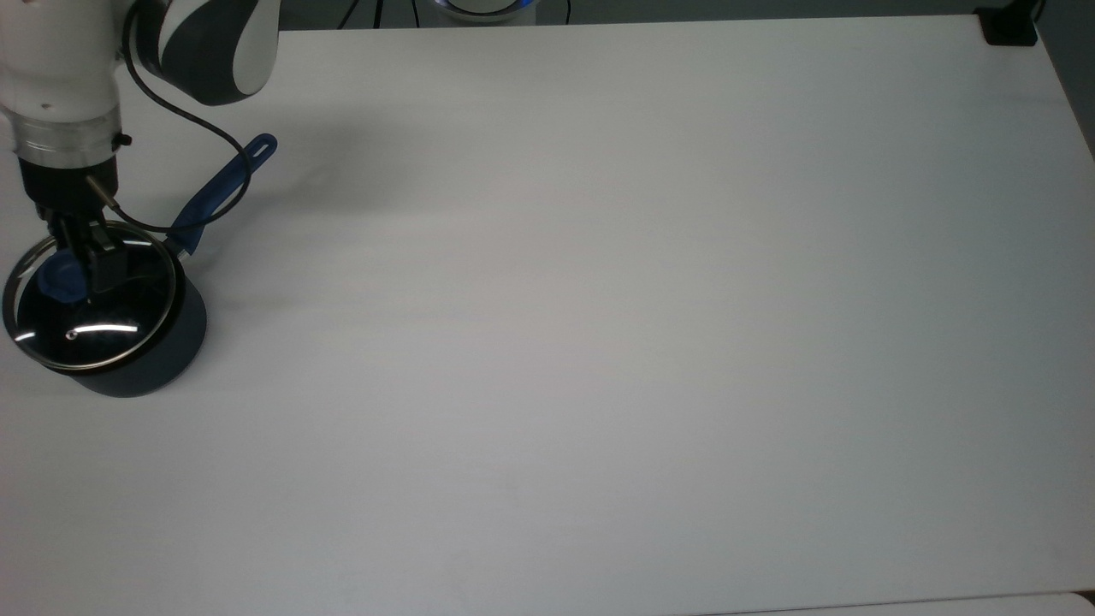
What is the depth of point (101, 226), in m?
0.698
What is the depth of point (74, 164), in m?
0.633
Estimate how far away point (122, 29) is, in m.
0.616
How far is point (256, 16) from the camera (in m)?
0.624
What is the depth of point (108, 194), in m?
0.687
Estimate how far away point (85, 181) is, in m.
0.660
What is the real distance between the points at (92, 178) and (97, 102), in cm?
8.0
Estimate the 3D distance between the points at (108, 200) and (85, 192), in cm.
2.7
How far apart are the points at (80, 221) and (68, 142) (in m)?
0.094
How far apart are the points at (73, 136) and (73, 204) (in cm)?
7.8
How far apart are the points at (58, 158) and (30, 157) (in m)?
0.022
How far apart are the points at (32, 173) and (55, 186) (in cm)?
1.9
